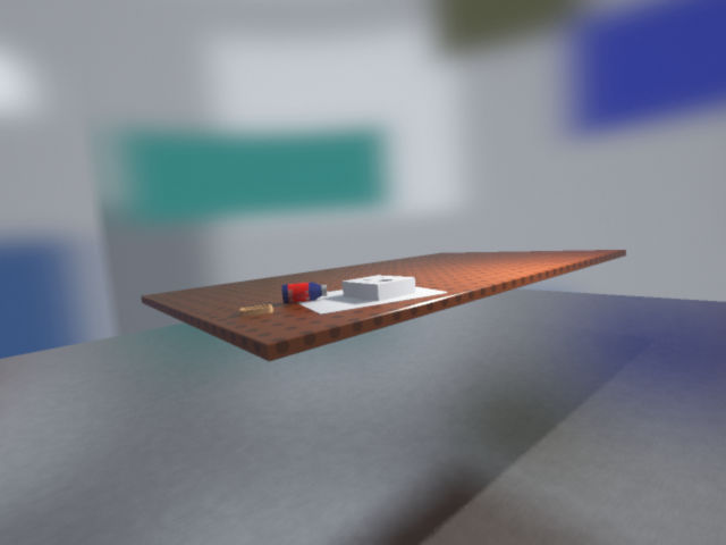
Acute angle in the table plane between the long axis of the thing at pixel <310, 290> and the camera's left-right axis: 5 degrees
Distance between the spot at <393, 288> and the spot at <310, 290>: 213 millimeters
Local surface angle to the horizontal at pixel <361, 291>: 90 degrees
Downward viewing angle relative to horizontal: 6 degrees
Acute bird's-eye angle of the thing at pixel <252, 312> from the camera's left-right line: 20 degrees
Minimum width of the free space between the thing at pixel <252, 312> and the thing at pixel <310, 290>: 56 millimeters
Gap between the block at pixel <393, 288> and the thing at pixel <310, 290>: 44 millimeters
